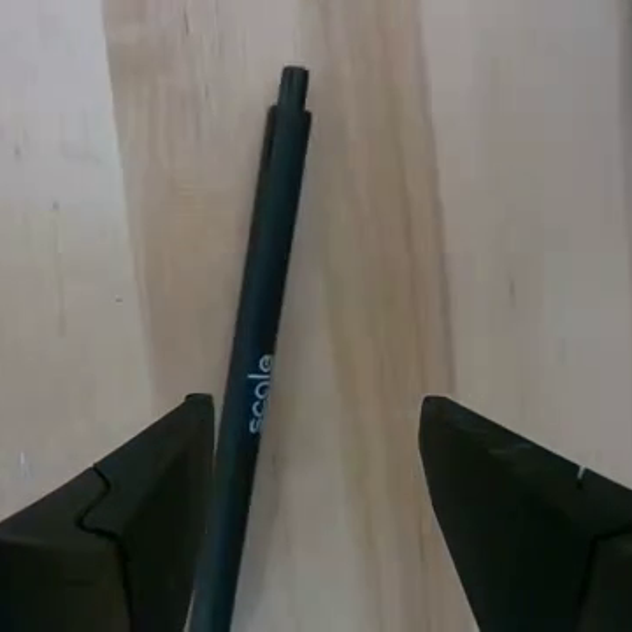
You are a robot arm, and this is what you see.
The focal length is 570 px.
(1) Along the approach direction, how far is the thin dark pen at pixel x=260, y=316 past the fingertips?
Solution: Still 3.1 cm.
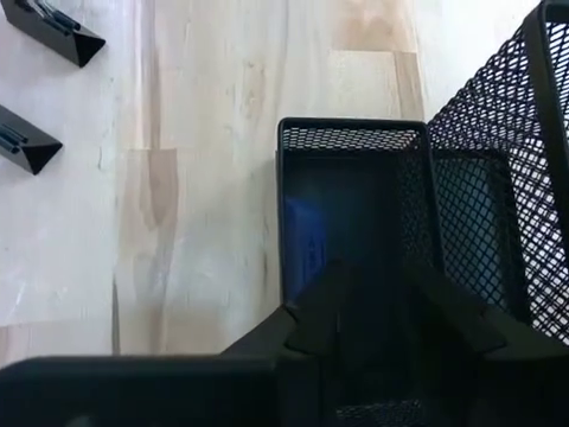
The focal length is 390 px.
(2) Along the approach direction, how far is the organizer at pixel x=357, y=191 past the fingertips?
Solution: Still 5.7 cm.
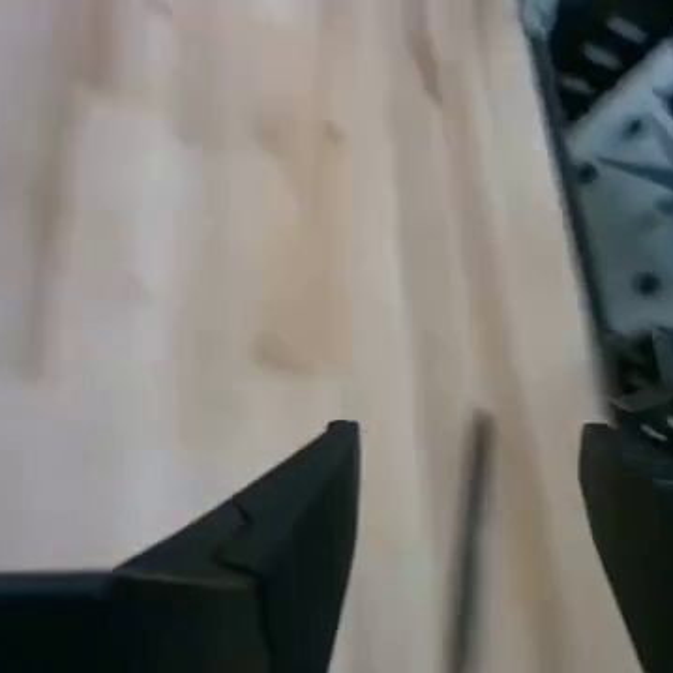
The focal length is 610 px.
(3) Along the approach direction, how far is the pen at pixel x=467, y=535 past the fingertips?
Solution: Still 17.2 cm.
